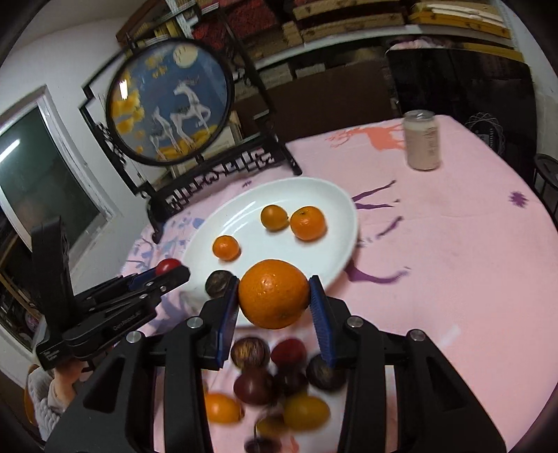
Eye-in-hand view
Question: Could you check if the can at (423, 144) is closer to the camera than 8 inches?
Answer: no

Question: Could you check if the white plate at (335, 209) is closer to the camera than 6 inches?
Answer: no

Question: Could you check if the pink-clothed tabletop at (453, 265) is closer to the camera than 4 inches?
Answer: no

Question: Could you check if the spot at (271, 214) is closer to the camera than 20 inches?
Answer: yes

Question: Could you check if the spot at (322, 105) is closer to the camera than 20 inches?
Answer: no

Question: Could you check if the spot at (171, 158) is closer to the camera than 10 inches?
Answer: no

